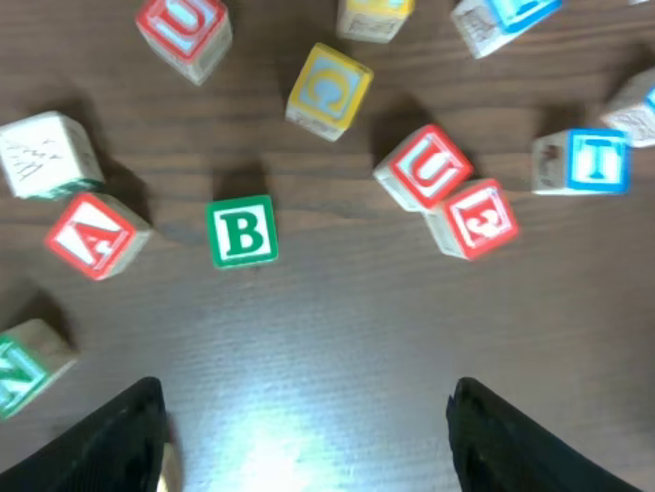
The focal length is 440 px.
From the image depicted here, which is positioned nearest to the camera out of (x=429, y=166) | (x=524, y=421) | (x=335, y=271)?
(x=524, y=421)

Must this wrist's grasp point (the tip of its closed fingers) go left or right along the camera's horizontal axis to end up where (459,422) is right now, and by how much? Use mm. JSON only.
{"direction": "right", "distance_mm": 31}

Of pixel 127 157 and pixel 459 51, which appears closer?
pixel 127 157

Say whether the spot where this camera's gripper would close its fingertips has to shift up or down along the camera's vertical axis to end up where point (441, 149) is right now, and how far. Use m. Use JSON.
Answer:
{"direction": "up", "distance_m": 0.079}

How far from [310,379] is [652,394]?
0.204 meters

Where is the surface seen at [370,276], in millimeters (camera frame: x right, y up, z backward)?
(23, -16, -241)

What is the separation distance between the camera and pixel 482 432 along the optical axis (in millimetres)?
74

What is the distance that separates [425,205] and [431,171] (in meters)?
0.016

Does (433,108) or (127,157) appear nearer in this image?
(127,157)

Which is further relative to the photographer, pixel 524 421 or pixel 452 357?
pixel 452 357

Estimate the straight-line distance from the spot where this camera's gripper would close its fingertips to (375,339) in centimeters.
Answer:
15.3

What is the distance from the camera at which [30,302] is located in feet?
0.710

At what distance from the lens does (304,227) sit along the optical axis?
0.234 metres

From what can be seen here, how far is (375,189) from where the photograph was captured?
238 millimetres

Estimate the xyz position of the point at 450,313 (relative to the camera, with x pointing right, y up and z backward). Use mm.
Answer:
(68, -37, -249)

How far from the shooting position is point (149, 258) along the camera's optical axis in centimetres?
22.4

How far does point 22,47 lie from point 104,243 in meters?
0.111

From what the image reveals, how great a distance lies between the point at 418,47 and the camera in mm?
237

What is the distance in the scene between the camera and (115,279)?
222mm

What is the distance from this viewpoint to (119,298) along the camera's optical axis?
22.3cm

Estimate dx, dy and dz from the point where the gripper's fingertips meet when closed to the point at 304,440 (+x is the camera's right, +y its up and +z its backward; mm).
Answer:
(-7, -73, -147)

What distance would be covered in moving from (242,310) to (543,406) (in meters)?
0.181

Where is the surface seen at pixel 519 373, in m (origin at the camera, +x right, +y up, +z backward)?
(0.109, -0.073, -0.257)

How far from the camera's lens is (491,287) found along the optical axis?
9.90 inches

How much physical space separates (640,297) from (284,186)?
0.708ft

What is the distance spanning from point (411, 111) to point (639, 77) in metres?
0.125

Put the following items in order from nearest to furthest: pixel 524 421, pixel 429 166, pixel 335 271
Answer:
pixel 524 421 → pixel 429 166 → pixel 335 271
